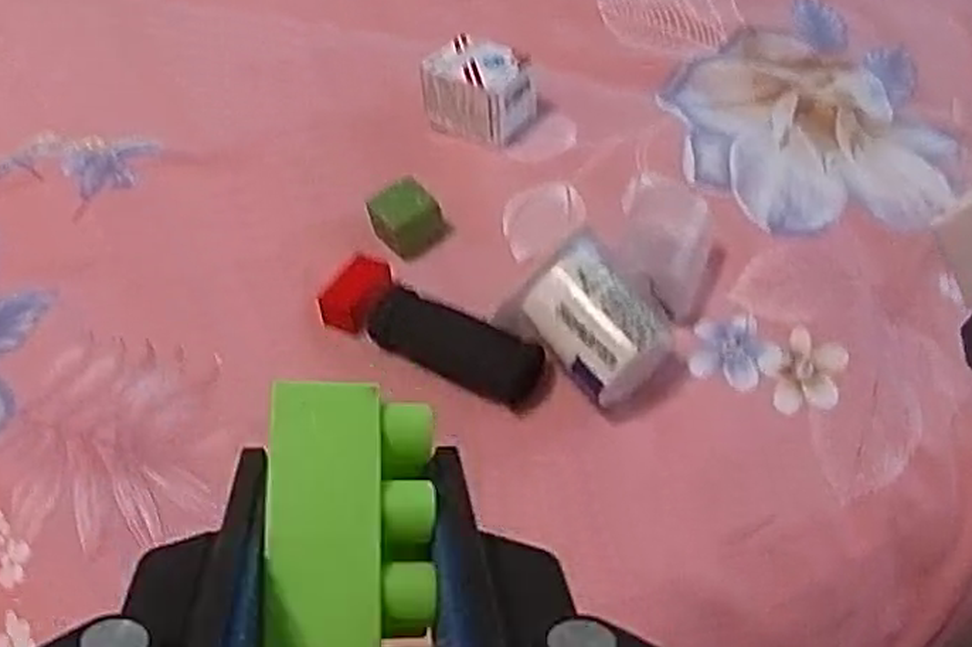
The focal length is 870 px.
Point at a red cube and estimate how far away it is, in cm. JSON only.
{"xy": [350, 292], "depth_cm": 44.0}
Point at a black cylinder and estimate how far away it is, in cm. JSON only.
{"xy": [462, 346], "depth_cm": 40.3}
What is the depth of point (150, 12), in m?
0.682
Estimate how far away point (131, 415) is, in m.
0.422
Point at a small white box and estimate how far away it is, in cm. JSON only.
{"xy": [473, 89], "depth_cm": 49.8}
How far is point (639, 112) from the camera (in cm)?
52.0
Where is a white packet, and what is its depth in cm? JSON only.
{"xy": [595, 316], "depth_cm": 36.8}
